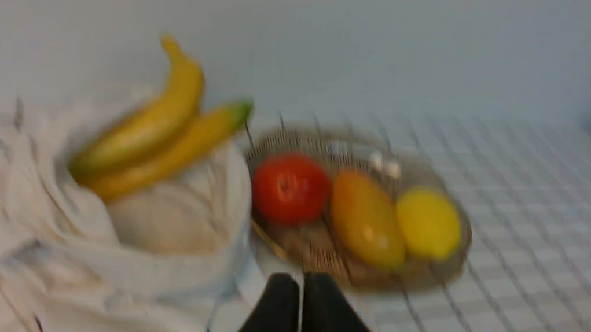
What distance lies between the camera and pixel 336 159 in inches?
24.17

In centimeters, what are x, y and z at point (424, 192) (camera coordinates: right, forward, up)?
(13.2, 53.9, -2.7)

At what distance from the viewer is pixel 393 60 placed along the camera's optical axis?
654 millimetres

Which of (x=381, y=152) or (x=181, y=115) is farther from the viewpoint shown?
(x=381, y=152)

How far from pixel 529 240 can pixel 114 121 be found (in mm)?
515

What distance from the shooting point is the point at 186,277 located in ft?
1.138

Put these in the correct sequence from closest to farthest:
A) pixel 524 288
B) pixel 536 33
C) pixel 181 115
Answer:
pixel 181 115 → pixel 524 288 → pixel 536 33

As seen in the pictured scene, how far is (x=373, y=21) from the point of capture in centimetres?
60.2

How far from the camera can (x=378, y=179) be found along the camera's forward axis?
0.617 meters

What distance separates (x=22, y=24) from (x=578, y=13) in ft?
2.159

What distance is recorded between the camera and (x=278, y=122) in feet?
2.162

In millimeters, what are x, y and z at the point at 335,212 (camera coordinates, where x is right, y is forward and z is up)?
(39, 503, -45)

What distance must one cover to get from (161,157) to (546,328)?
0.424 meters

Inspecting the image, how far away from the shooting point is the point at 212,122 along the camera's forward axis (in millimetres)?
453

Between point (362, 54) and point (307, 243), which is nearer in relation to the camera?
point (307, 243)

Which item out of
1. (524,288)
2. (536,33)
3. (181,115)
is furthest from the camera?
(536,33)

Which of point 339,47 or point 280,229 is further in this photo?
point 339,47

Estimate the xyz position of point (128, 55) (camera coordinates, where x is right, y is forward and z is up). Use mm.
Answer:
(-166, 523, 110)

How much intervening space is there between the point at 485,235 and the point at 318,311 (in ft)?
1.904

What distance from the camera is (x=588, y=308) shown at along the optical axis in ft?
1.943

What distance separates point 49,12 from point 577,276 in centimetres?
64.1

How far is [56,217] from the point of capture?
0.319 meters

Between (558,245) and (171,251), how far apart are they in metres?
0.500
